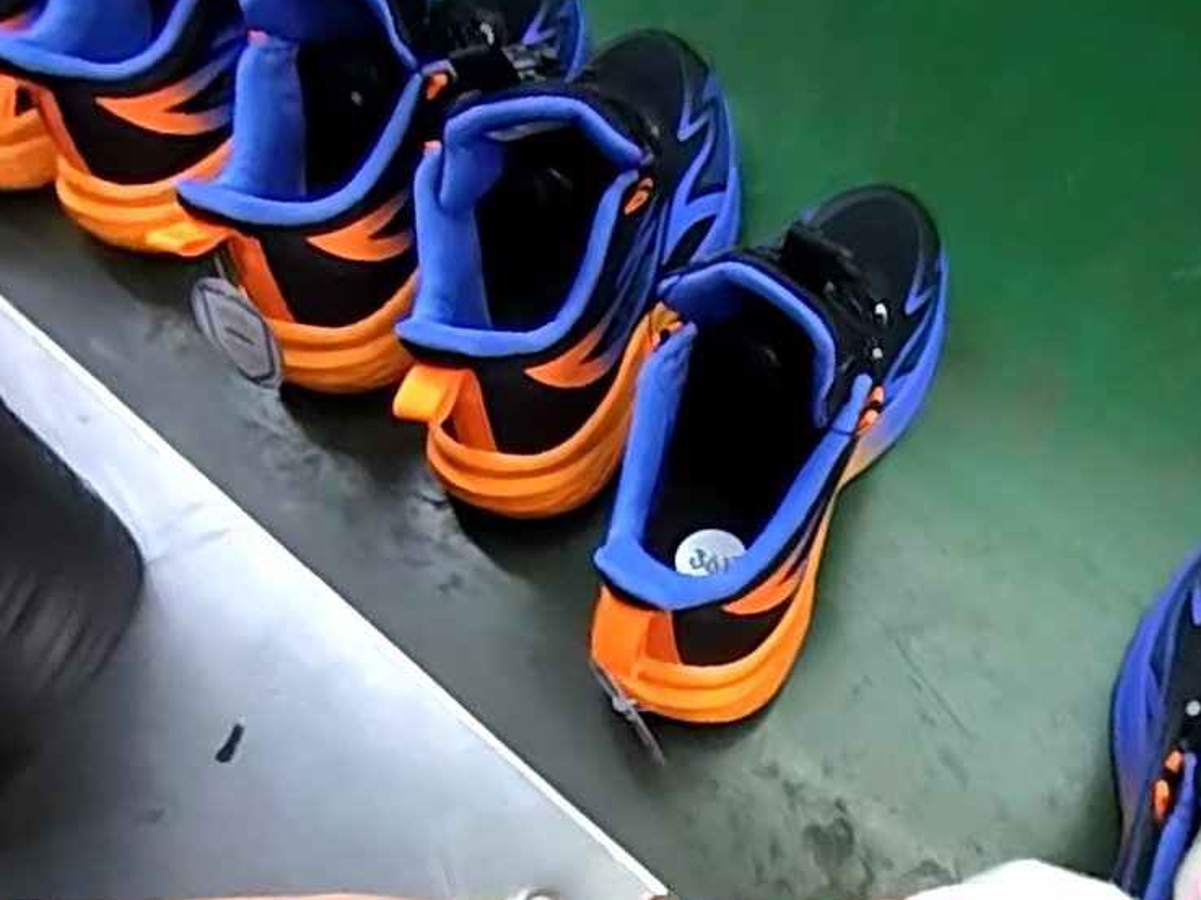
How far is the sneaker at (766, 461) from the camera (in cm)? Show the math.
Edge pixels: (851, 190), (696, 728)
True size across the view ≈ 20.3 cm
Size in the image = √((851 − 696)² + (728 − 190)²) = 560 px
Focal length ≈ 1130 px
Distance from the camera = focal length × true size ÷ size in the image = 1130 × 20.3 ÷ 560 = 41.0 cm
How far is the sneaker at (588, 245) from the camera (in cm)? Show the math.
Edge pixels: (678, 37), (442, 490)
True size across the view ≈ 20.3 cm
Size in the image = √((678 − 442)² + (490 − 37)²) = 511 px
Distance from the camera = focal length × true size ÷ size in the image = 1130 × 20.3 ÷ 511 = 44.9 cm
